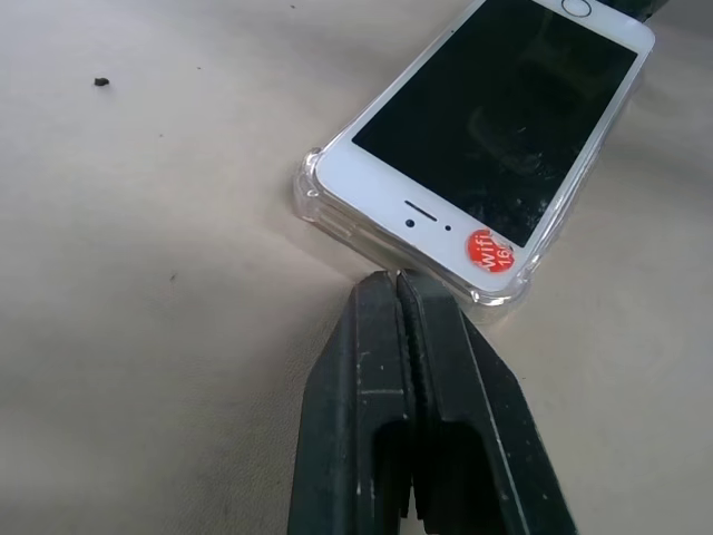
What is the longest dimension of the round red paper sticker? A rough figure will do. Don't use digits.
One centimetre.
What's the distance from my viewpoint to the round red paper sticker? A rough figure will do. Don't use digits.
Ten centimetres.
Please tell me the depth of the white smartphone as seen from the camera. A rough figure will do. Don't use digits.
Twelve centimetres.
